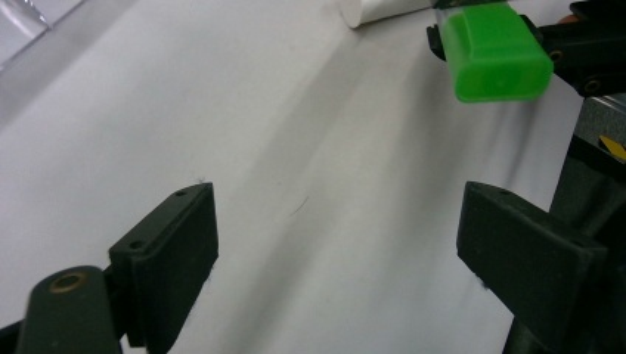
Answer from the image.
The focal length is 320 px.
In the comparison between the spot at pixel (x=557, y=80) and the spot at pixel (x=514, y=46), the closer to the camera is the spot at pixel (x=514, y=46).
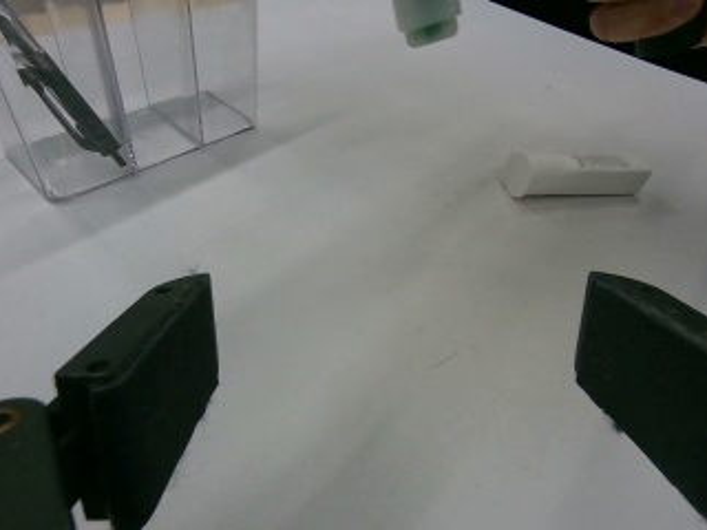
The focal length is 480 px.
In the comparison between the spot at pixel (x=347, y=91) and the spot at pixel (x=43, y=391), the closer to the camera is the spot at pixel (x=43, y=391).
